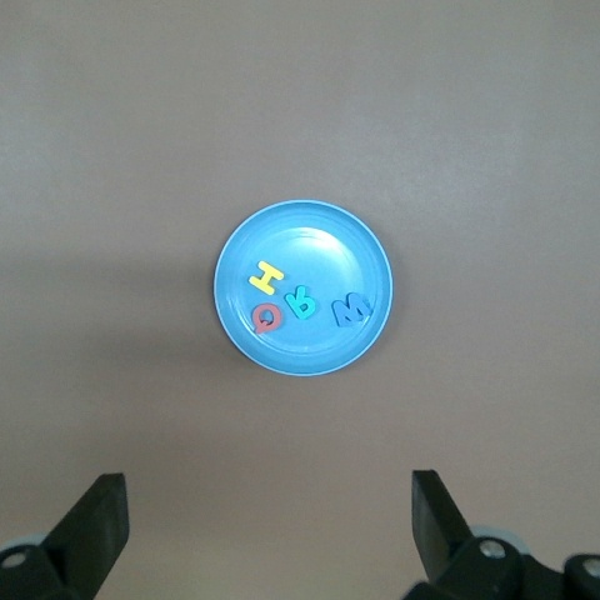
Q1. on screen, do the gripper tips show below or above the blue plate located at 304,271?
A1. Below

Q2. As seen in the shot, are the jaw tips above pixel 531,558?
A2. Yes

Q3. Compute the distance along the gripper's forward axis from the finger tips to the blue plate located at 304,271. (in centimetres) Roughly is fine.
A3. 40 centimetres

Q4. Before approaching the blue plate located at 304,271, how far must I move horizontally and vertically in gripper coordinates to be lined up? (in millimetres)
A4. Right 16 millimetres, then up 48 millimetres

